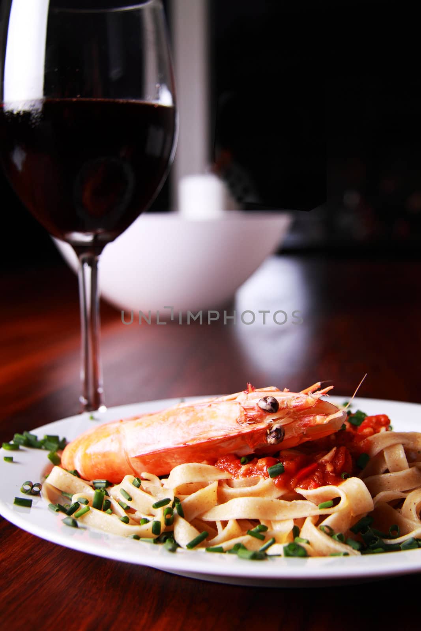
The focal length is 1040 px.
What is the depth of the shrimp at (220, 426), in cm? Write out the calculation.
Edge pixels: (60, 466), (342, 408)
Real size: about 12.2 cm
Size in the image = sqrt((342 - 60)^2 + (466 - 408)^2) = 288 px
Distance from the camera = focal length * real size / size in the image = 1040 * 12.2 / 288 = 44.1 cm
